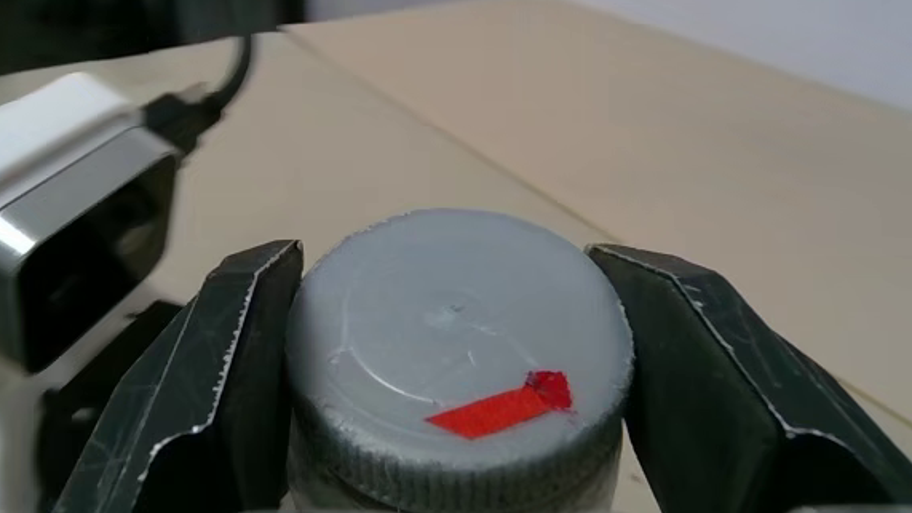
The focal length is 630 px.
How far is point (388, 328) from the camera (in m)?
0.082
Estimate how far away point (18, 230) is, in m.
0.109
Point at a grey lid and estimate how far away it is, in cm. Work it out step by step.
Location: (430, 314)
Endpoints: (289, 362), (631, 362)
Apparent size = 631 − 289 = 342 px
Physical size ≈ 4.3 cm
Depth = focal length × physical size / apparent size = 630 × 4.3 / 342 = 7.9 cm
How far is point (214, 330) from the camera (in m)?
0.069
